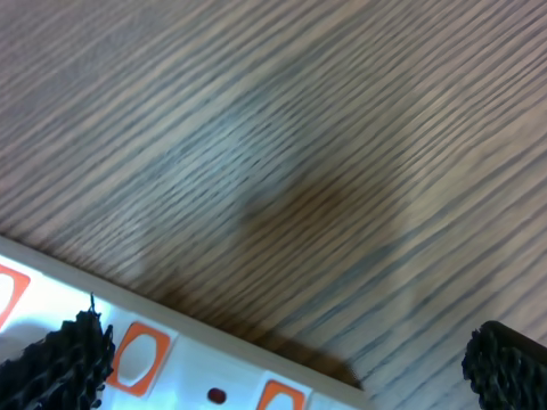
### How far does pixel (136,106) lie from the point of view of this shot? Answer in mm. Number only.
153

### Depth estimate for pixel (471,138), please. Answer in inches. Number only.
5.9

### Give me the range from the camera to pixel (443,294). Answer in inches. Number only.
6.0

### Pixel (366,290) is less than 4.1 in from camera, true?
no

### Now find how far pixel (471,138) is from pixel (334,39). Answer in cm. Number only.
7.1

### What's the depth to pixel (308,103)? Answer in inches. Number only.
6.0

